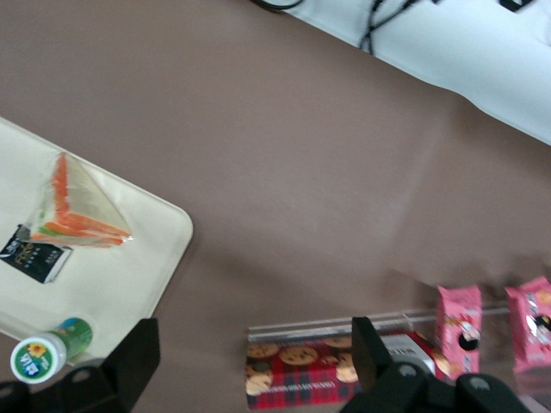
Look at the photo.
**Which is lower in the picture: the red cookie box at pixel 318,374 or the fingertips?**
The red cookie box at pixel 318,374

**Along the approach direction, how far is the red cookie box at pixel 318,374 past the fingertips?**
0.202 m

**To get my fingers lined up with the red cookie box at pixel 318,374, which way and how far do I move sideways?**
0.053 m to the right

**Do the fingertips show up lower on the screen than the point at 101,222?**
Yes

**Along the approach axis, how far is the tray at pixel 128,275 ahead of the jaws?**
0.314 m

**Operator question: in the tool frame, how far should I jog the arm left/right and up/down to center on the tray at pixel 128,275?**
0.210 m to the left, 0.087 m down

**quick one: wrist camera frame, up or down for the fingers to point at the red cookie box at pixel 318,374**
Down

